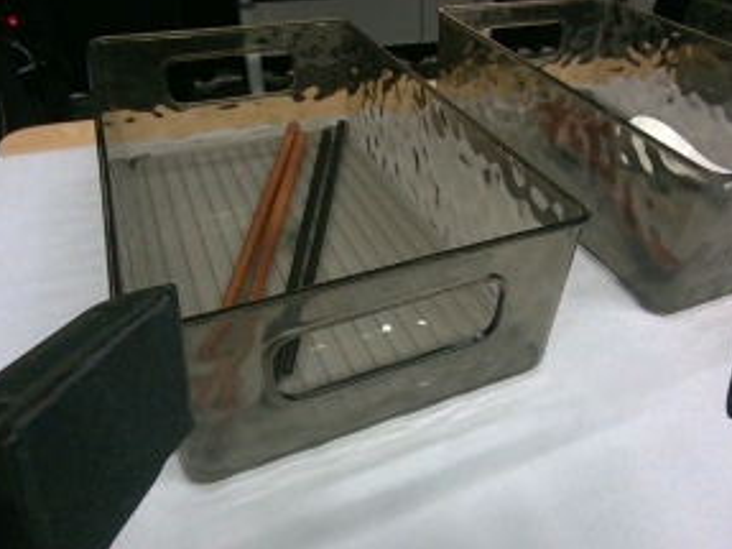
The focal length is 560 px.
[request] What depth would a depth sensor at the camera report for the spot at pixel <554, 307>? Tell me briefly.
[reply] Around 0.21 m.
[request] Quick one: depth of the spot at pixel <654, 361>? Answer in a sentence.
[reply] Its depth is about 0.24 m.
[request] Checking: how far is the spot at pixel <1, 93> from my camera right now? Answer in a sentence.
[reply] I'd say 1.25 m.
